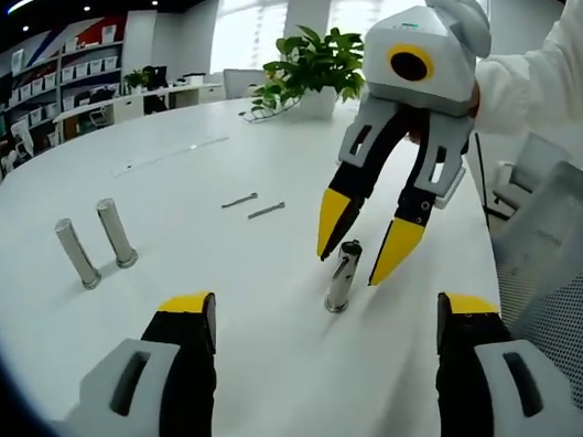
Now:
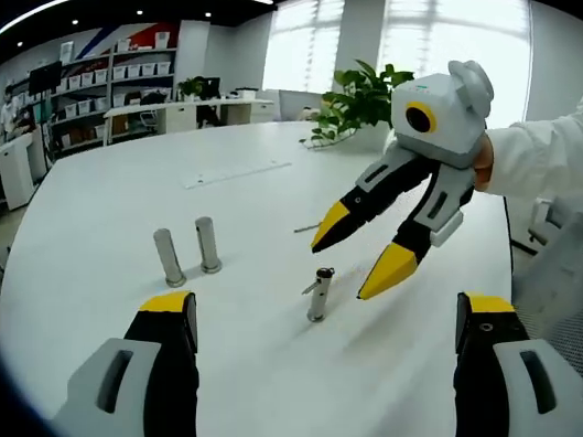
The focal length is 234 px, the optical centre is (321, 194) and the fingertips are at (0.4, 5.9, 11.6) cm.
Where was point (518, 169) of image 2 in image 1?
[503, 105]
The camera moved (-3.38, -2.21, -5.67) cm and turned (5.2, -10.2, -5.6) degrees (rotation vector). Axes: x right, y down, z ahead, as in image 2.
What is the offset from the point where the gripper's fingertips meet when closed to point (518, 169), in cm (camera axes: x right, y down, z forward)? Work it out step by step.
Match in image 1: (503, 105)
Lens distortion: too large to triangulate
Estimated depth ≈ 17.4 cm
Right of the camera ≈ 19.9 cm
Down from the camera ≈ -2.6 cm
Offset = (right, down, depth) - fingertips = (19.9, -2.6, 17.4) - (0.4, 5.9, 11.6) = (19.5, -8.5, 5.8) cm
Between the fingers? no
